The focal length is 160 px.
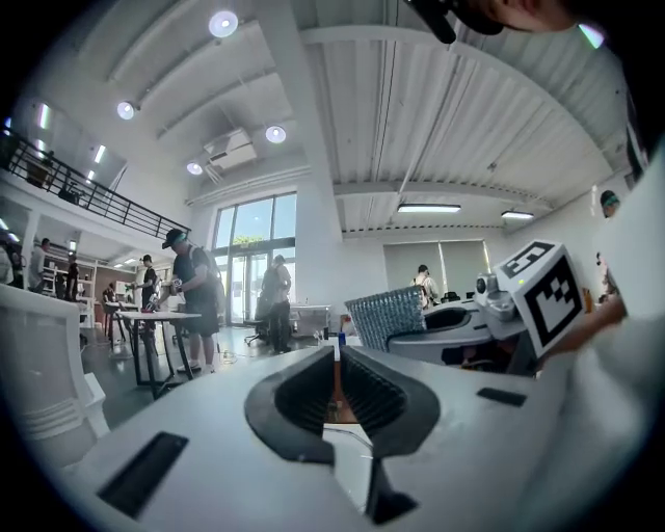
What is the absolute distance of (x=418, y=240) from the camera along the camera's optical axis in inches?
152.08

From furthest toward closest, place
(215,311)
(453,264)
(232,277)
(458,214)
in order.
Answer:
(232,277) → (453,264) → (458,214) → (215,311)

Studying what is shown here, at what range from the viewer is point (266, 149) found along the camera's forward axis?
396.2 centimetres

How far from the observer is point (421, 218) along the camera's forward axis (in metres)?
3.427

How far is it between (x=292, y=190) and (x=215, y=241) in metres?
3.333

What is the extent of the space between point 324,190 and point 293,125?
3.087m

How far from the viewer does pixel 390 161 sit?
6.001 feet

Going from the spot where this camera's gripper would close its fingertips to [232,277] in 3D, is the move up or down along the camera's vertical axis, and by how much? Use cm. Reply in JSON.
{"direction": "down", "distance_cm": 33.3}

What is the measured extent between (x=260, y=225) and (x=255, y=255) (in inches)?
38.97

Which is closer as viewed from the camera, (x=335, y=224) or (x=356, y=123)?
(x=356, y=123)

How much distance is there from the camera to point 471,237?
145.14 inches

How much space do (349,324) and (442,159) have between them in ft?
11.261

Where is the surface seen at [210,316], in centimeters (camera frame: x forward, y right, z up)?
(147.6, -141.1, -57.8)

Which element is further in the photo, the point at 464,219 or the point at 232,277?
the point at 232,277

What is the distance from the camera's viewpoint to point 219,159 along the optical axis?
3420mm

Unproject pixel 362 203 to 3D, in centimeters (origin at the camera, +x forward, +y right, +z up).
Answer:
(284.1, 55.2, 121.1)

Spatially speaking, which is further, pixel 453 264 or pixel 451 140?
pixel 453 264

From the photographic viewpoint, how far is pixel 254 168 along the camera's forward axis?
4.282 metres

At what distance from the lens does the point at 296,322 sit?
3.579 meters

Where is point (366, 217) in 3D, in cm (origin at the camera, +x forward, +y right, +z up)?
(337.6, 74.1, 109.2)

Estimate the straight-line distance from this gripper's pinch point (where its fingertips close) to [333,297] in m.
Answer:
3.734

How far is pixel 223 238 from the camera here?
15.858 feet

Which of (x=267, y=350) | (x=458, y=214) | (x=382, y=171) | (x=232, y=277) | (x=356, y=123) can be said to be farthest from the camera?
(x=232, y=277)

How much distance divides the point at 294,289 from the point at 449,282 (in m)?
4.125

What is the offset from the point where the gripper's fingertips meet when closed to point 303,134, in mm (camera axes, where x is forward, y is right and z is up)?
(1111, -289, 1318)

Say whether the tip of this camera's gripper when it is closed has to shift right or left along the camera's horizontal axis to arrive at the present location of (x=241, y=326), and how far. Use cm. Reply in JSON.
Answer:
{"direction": "left", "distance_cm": 283.5}

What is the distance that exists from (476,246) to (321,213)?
4.731m
